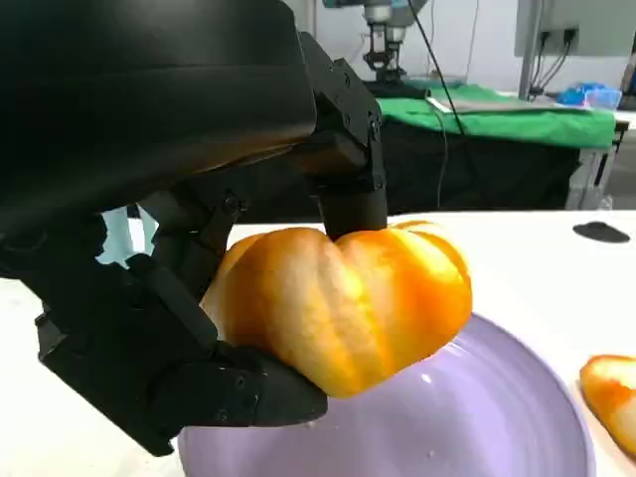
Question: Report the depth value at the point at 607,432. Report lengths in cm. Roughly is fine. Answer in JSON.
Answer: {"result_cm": 20}

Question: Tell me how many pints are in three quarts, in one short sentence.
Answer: There are six pints in three quarts.

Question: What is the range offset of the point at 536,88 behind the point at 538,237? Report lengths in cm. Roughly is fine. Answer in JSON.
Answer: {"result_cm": 85}

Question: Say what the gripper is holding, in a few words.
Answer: An orange-brown bread roll

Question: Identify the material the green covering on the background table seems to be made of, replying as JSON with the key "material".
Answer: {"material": "fabric"}

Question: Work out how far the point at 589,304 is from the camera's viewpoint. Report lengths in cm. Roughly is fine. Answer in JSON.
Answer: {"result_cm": 32}

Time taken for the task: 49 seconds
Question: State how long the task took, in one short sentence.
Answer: The task took 49 seconds.

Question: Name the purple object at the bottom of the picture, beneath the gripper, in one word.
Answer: Plate

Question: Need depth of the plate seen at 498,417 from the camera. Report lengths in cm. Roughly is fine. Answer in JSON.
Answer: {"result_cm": 21}

